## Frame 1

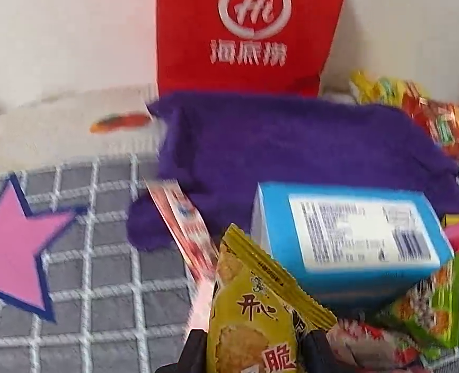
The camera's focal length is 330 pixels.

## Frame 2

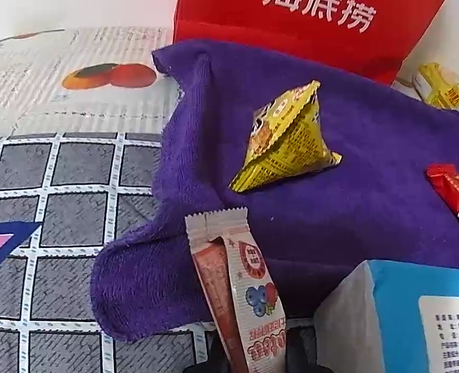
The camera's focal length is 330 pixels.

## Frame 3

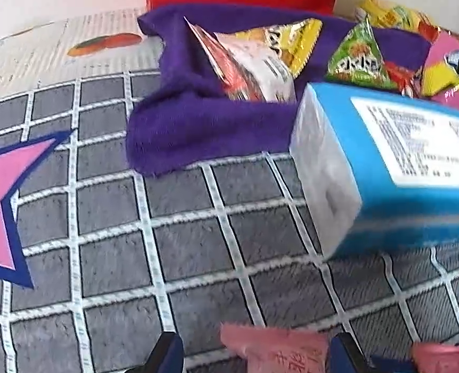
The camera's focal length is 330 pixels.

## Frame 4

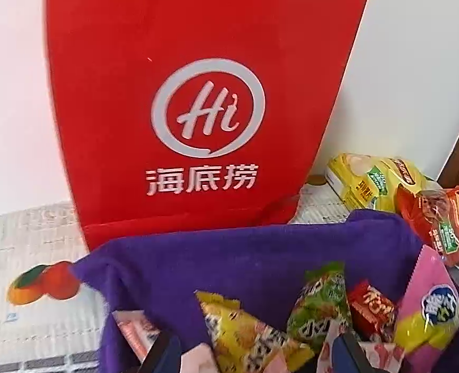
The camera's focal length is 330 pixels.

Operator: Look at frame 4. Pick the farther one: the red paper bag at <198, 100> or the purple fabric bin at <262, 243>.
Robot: The purple fabric bin
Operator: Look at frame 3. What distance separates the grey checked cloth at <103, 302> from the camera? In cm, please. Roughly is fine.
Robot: 14 centimetres
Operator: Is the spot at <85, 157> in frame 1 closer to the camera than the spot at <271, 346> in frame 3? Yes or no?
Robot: No
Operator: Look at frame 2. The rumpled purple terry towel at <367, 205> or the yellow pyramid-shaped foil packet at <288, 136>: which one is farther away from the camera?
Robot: The rumpled purple terry towel
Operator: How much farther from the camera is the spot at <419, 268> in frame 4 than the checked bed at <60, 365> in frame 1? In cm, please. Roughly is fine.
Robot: 6 centimetres
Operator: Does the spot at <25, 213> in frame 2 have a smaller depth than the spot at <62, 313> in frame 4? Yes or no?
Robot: Yes
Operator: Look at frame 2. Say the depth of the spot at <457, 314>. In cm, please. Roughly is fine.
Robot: 10 centimetres
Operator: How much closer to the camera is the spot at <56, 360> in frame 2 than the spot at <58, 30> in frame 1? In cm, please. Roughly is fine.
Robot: 30 centimetres
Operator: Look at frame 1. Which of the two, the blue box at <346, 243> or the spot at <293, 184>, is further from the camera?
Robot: The spot at <293, 184>
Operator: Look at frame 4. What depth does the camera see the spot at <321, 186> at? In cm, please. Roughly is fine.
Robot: 47 centimetres
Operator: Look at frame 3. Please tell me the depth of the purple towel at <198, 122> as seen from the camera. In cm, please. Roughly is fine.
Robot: 19 centimetres
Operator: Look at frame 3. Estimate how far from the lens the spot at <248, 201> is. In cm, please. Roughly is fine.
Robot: 19 centimetres
